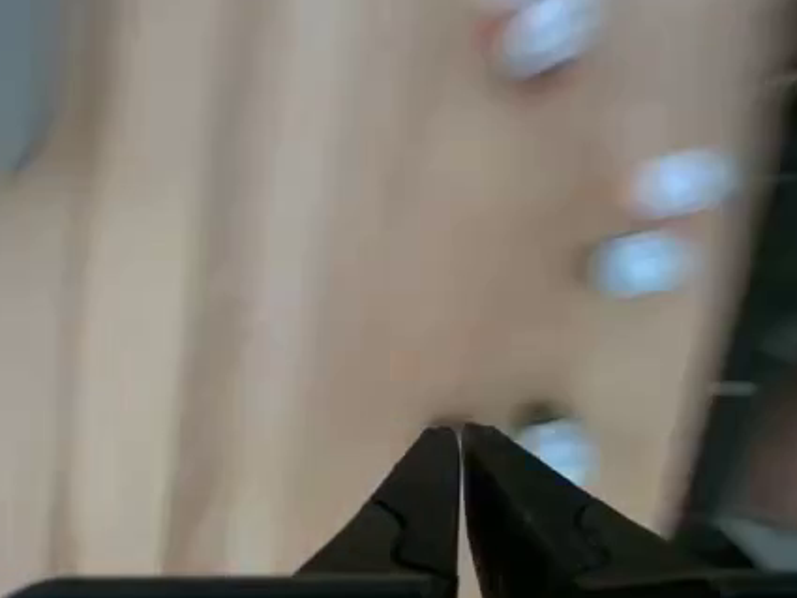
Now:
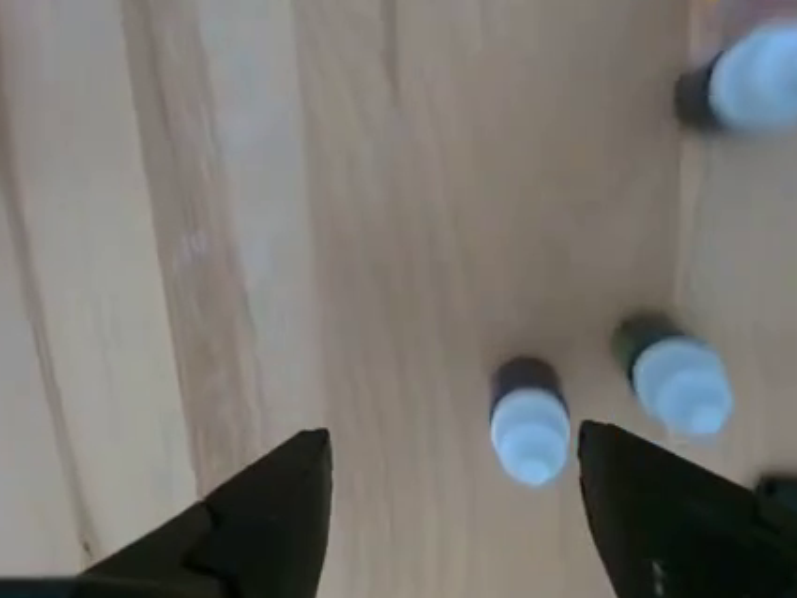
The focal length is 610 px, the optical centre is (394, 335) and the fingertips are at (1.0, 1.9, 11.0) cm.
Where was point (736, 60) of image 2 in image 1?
[610, 250]
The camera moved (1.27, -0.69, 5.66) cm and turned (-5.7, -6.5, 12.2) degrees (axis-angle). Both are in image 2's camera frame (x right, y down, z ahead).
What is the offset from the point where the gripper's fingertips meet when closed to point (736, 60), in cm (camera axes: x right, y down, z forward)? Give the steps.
Match in image 1: (610, 250)
Lens distortion: small
Without the rotation = (610, 250) rotated by (5.7, 6.5, -12.2) degrees = (666, 127)
Disparity in x = 666 - 736 = -70 px
Pixels from centre = 666 - 394 = 272 px
Depth = (focal length * move right - pixels from centre * move ahead) / disparity = (610 * 1.27 - 272 * 5.66) / (-70) = (774.7 - 1539.52) / (-70) = -764.82 / (-70) = 10.9 cm
Right of the camera = (x - centre x) * depth / focal length = (736 - 394) * 10.9 / 610 = 6.1 cm
Down from the camera = (y - centre y) * depth / focal length = (60 - 335) * 10.9 / 610 = -4.9 cm
From the fingertips = (right, down, depth) - fingertips = (6.1, -4.9, 10.9) - (1.0, 1.9, 11.0) = (5.1, -6.8, -0.1) cm
Between the fingers? no
